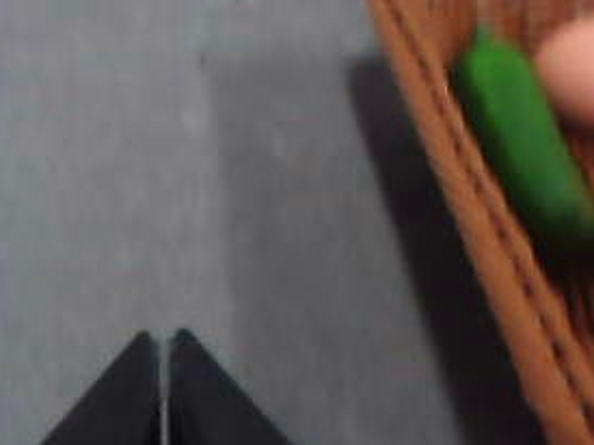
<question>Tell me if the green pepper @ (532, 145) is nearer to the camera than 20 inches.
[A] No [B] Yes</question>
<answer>[B] Yes</answer>
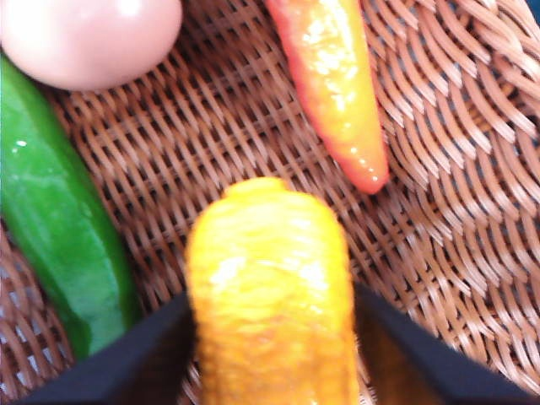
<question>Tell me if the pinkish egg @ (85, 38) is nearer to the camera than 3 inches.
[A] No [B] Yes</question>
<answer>[A] No</answer>
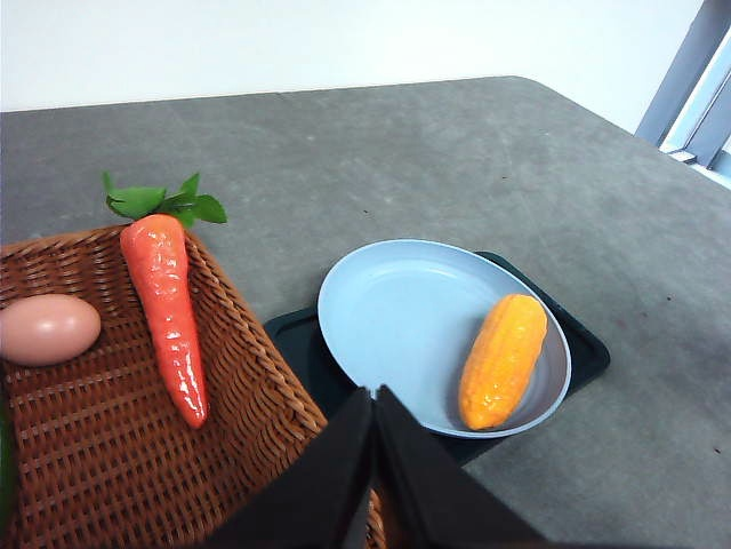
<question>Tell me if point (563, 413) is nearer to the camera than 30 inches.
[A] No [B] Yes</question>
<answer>[B] Yes</answer>
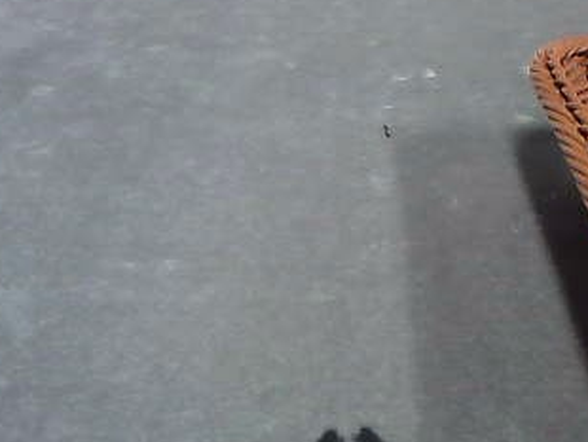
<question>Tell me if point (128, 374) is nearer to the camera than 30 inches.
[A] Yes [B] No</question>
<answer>[A] Yes</answer>
